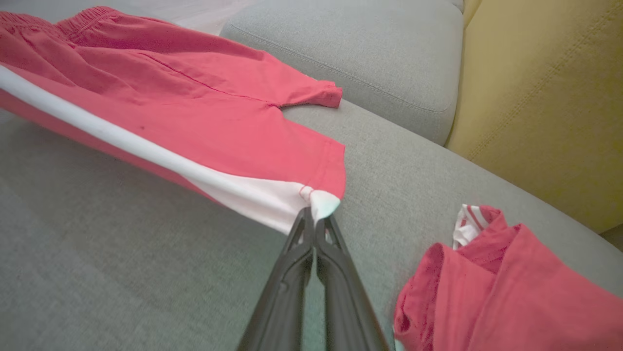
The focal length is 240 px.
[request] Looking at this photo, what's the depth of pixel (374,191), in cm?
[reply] 22.6cm
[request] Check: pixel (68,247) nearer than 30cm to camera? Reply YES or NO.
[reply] YES
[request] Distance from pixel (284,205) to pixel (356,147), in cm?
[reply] 16.5cm
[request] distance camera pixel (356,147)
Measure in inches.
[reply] 10.4in
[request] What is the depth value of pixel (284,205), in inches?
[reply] 4.8in
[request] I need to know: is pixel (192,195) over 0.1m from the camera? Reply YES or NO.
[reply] YES
